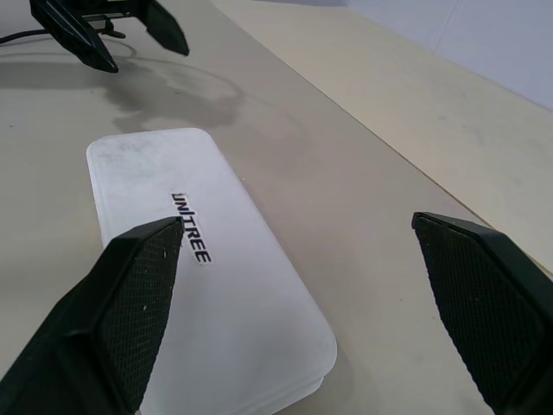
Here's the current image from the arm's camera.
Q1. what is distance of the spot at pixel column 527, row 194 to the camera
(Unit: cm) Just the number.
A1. 31.8

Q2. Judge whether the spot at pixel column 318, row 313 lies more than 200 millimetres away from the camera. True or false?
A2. false

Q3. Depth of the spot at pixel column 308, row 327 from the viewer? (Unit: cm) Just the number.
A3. 14.8

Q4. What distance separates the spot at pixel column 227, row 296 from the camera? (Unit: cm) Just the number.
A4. 15.2

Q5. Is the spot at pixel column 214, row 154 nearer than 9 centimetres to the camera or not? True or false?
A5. false

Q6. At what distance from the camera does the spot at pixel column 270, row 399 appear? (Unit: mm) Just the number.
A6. 126

